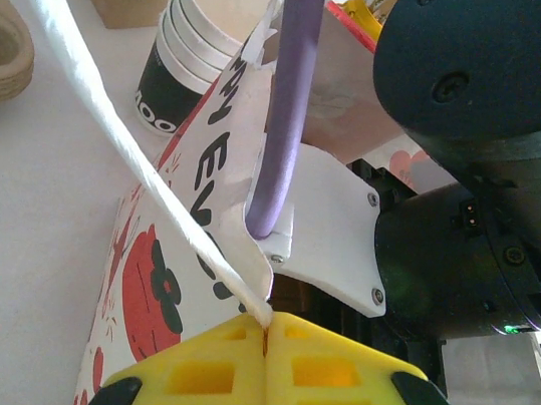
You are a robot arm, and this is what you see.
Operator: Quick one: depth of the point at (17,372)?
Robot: ~0.261 meters
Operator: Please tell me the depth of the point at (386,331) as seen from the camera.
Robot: ~0.148 meters
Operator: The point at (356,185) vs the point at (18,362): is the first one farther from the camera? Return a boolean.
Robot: False
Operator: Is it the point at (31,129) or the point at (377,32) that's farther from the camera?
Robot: The point at (377,32)
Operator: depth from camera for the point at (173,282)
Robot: ~0.138 meters
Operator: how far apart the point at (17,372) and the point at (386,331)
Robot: ~0.249 meters
